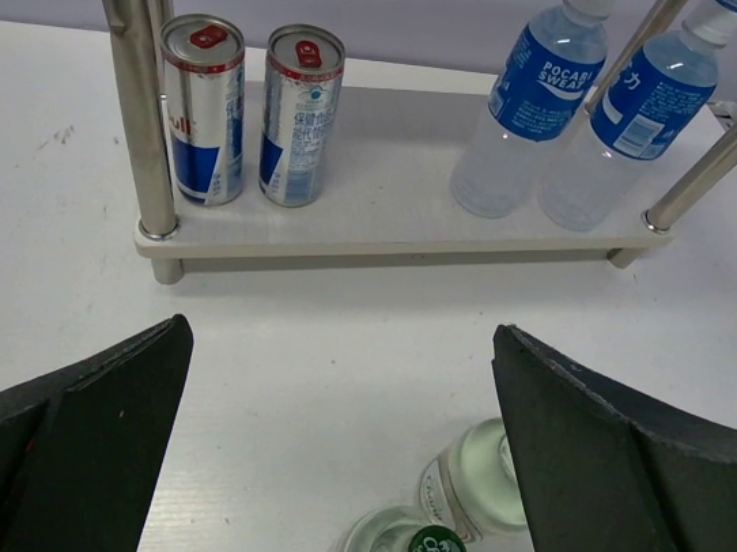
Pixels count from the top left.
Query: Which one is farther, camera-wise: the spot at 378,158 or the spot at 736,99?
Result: the spot at 736,99
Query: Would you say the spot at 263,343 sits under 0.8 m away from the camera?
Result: yes
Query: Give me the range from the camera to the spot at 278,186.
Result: around 0.419 m
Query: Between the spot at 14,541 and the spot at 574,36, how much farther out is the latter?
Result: around 0.274 m
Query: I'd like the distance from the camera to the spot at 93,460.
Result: around 0.098 m
